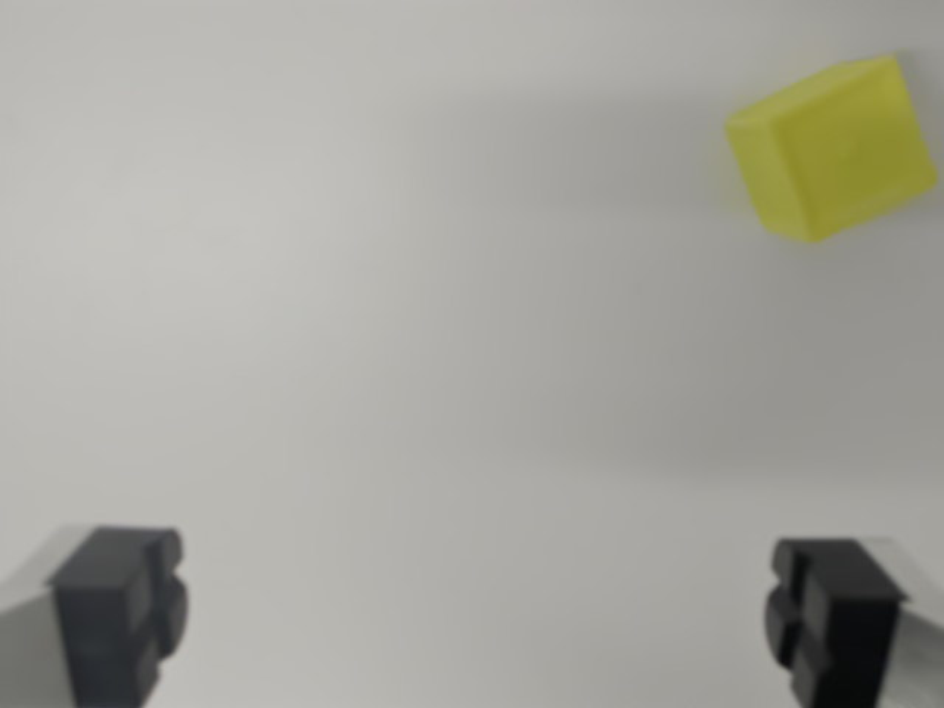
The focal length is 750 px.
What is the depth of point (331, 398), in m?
0.379
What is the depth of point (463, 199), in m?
0.351
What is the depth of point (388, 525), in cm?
39.7
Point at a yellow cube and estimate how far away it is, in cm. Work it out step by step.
Pixel: (831, 151)
Endpoints: (804, 80), (862, 222)
Apparent span = sqrt((862 - 804)^2 + (222 - 80)^2) = 153 px
True span: about 6.4 cm
Distance = focal length * true span / apparent span = 750 * 6.4 / 153 = 31.4 cm
